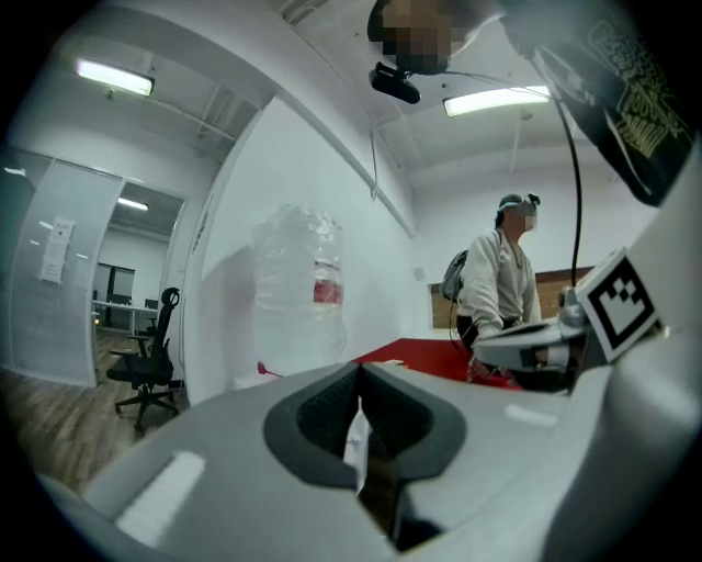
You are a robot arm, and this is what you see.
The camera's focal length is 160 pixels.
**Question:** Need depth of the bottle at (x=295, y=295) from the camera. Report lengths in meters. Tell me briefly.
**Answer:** The bottle at (x=295, y=295) sits about 0.354 m away.

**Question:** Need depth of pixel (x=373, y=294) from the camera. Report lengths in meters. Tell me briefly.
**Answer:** Pixel (x=373, y=294) sits about 1.169 m away.

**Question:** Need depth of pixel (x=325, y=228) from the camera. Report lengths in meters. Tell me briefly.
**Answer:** Pixel (x=325, y=228) sits about 0.419 m away.

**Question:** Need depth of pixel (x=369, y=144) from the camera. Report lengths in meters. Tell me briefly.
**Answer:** Pixel (x=369, y=144) sits about 1.307 m away.

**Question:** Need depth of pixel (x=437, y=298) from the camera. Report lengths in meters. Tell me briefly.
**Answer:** Pixel (x=437, y=298) sits about 2.293 m away.

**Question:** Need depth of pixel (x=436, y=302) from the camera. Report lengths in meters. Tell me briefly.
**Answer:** Pixel (x=436, y=302) sits about 2.294 m away.

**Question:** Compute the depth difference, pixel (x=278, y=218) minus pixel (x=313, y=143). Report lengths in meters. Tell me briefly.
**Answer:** I'd say -0.398 m.

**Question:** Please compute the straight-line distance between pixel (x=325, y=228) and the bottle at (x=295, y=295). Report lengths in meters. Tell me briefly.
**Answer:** That's roughly 0.190 m.

